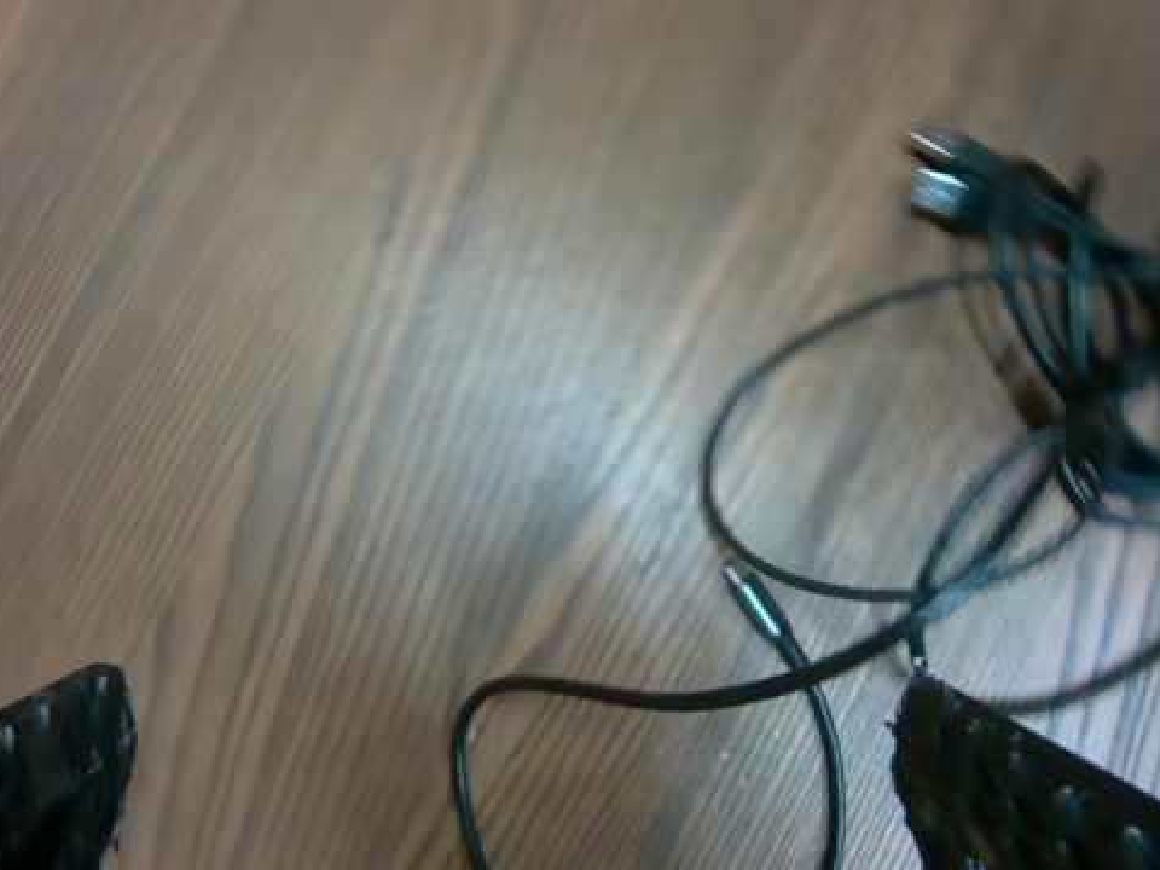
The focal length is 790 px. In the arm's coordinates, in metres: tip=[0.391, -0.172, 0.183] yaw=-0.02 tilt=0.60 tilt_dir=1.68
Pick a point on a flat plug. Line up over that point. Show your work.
Flat plug: at (938, 167)
Where the gripper would land: (569, 603)
Gap right in the picture: about 0.137 m
Gap up in the picture: about 0.160 m
Picture right, in the arm's axes = (cos(yaw), sin(yaw)) = (cos(-0.02), sin(-0.02)) = (1.000, -0.020)
Picture up, in the arm's axes = (-sin(yaw), cos(yaw)) = (0.020, 1.000)
Move = gap right * picture right + gap up * picture up = 0.137 * (1.000, -0.020) + 0.160 * (0.020, 1.000) = (0.140, 0.157) m
New position = tip + move = (0.391, -0.172) + (0.140, 0.157) = (0.531, -0.015) m
Length of the move = sqrt(0.140^2 + 0.157^2) = 0.210 m
Lined up before moving (within 0.02 m)? 0.210 >= 0.02, so no
